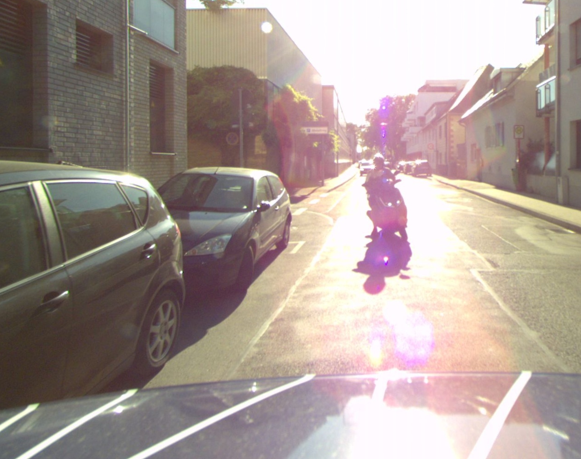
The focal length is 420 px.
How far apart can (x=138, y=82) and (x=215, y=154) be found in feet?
40.7

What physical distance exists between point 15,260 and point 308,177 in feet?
87.0

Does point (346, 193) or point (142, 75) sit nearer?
point (142, 75)

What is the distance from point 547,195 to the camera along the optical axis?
14572 mm

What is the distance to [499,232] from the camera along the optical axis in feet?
33.6

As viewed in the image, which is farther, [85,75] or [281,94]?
[281,94]

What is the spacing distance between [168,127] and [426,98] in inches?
2503

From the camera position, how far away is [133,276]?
3.25 m

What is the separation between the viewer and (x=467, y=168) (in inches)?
1163

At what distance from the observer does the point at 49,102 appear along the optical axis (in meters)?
7.34

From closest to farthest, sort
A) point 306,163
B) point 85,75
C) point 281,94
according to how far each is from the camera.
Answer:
point 85,75
point 281,94
point 306,163

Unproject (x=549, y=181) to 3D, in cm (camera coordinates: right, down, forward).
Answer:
(990, -171, 1430)

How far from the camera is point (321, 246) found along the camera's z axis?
870 centimetres

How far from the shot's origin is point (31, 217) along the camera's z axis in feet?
8.40

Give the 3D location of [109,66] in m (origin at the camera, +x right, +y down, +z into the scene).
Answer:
(-3.33, -3.13, 8.59)

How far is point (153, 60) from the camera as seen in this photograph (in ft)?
34.6

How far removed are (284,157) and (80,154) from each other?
1596cm

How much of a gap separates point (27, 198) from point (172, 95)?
9.32 m

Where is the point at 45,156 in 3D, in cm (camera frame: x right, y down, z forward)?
(-362, -120, 738)

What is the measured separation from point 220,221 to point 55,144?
3.46 metres

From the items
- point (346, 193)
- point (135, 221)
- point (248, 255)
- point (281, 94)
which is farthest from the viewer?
point (281, 94)

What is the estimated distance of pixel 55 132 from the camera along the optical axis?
7.49 meters

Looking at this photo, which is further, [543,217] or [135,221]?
[543,217]
